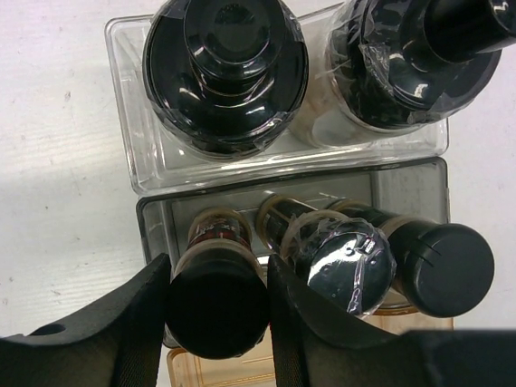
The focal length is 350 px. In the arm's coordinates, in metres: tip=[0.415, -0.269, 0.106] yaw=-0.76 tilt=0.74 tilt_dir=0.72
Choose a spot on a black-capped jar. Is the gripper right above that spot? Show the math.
Black-capped jar: at (226, 61)
Going straight down, the gripper lands at: (216, 278)
Offset right in the picture ≈ 0.000 m
Offset up in the picture ≈ 0.070 m
Picture right, in the arm's axes = (cos(yaw), sin(yaw)) = (cos(-0.76), sin(-0.76)) = (0.725, -0.689)
Picture up, in the arm's axes = (-sin(yaw), cos(yaw)) = (0.689, 0.725)
Move = offset right · picture right + offset up · picture up = 0.000 · (0.725, -0.689) + 0.070 · (0.689, 0.725) = (0.048, 0.051) m
New position = tip + move = (0.415, -0.269) + (0.048, 0.051) = (0.463, -0.218) m
Distance to move = √(0.048² + 0.051²) = 0.070 m
Lined up (within 0.02 m)? 0.070 ≥ 0.02, so no
